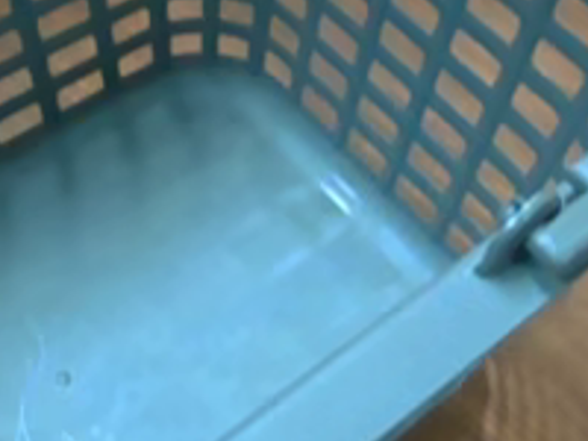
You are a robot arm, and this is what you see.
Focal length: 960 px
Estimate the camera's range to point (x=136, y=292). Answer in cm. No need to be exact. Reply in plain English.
It's 45 centimetres away.
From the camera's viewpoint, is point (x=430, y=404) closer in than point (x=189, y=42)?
yes
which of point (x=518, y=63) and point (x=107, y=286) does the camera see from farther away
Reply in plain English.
Looks like point (x=107, y=286).
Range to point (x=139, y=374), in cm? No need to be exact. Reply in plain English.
Around 42 centimetres.
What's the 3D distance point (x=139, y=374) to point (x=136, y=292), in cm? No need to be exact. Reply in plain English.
~4 centimetres
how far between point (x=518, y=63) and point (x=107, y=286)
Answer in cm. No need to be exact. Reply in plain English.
Close to 21 centimetres.
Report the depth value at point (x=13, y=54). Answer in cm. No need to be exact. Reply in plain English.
About 44 centimetres.
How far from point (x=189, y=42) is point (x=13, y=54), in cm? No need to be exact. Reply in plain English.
~10 centimetres
